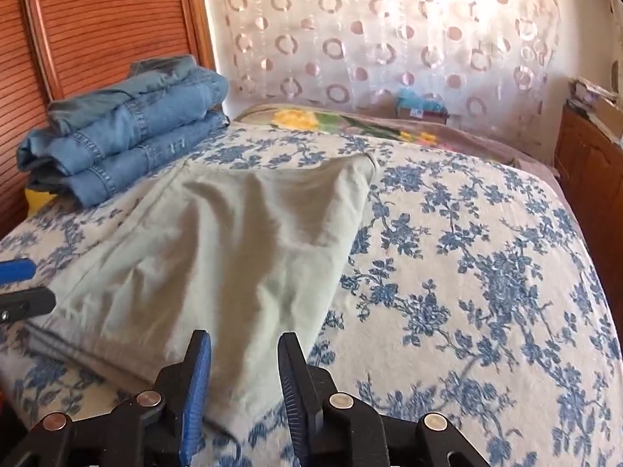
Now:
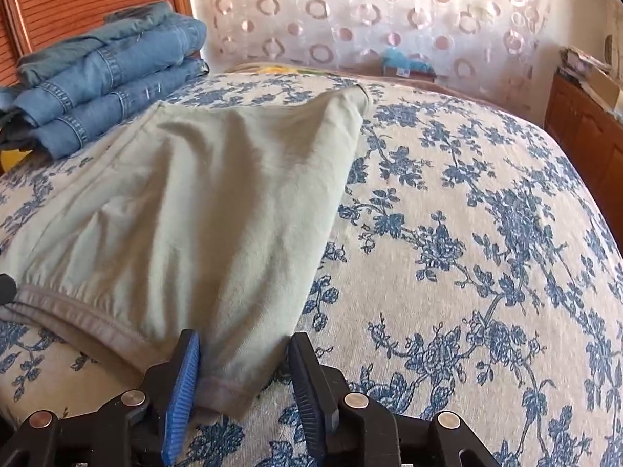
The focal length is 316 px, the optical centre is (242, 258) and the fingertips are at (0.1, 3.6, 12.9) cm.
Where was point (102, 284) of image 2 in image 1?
[138, 335]
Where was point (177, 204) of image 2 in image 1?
[203, 268]
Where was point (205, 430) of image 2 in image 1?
[221, 461]
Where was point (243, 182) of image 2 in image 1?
[261, 250]
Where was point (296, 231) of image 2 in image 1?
[302, 299]
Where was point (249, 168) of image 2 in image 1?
[266, 237]
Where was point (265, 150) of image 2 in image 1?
[280, 221]
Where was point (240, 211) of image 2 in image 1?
[257, 279]
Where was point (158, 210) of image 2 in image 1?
[187, 274]
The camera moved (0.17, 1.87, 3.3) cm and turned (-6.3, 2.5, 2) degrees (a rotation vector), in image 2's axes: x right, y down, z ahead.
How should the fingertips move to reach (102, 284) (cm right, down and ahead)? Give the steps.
In image 1: (138, 335)
Lens distortion: too large to triangulate
Depth by eye ≈ 15.2 cm
Right of the camera ≈ -7.3 cm
Down from the camera ≈ 1.3 cm
Offset = (right, down, depth) − fingertips = (-7.3, 1.3, 15.2) − (0.1, 3.6, 12.9) = (-7.4, -2.3, 2.3) cm
Is that point where the fingertips would close? no
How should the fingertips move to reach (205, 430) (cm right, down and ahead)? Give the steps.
In image 1: (221, 461)
Lens distortion: too large to triangulate
Depth by eye ≈ 11.0 cm
Right of the camera ≈ -1.5 cm
Down from the camera ≈ 6.7 cm
Offset = (right, down, depth) − fingertips = (-1.5, 6.7, 11.0) − (0.1, 3.6, 12.9) = (-1.6, 3.1, -1.9) cm
Is that point where the fingertips would close? no
